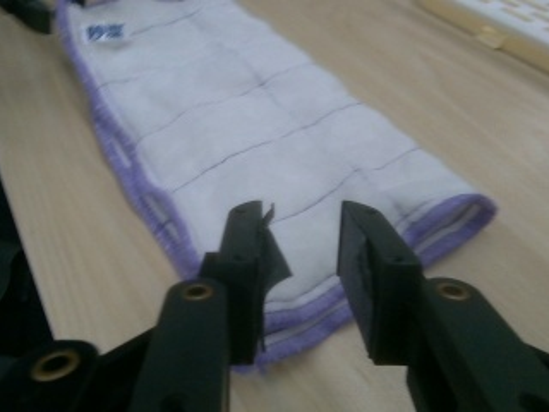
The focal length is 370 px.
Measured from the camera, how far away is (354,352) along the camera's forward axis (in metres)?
0.145

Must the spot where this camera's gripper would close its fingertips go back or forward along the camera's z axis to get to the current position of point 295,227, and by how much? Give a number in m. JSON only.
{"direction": "forward", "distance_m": 0.060}

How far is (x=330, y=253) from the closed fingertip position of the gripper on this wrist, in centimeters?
5.9

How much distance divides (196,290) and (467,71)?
0.236 metres

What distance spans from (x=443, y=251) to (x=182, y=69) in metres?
0.183

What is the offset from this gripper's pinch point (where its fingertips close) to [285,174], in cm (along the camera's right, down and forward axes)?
(-0.1, -2.3, 7.7)

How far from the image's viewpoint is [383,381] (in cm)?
13.9

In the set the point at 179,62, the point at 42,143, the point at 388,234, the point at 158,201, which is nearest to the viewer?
the point at 388,234

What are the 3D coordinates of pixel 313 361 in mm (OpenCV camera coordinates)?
(15, 60, 144)

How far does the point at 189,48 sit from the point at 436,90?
0.527ft

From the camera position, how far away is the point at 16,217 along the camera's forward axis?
189mm

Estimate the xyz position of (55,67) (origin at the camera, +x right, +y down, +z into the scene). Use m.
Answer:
(-0.155, -0.098, 0.259)

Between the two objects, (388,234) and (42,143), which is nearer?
(388,234)

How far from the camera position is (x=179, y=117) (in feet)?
0.684

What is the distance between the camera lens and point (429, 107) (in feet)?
0.718

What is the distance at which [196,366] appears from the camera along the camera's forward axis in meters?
0.052

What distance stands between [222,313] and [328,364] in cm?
9.5

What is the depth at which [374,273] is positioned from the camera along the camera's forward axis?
0.254 ft

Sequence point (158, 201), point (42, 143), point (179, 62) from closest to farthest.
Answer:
point (158, 201) < point (42, 143) < point (179, 62)

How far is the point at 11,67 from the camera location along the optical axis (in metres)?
0.262

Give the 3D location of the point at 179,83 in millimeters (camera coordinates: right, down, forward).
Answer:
(-58, -75, 226)

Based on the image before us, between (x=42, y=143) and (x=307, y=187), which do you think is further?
(x=42, y=143)

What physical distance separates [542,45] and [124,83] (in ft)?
0.828

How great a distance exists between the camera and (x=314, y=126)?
20.8cm

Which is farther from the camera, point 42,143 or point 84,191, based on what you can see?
point 42,143

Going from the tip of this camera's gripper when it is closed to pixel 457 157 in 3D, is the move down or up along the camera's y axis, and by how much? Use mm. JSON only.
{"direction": "up", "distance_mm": 32}
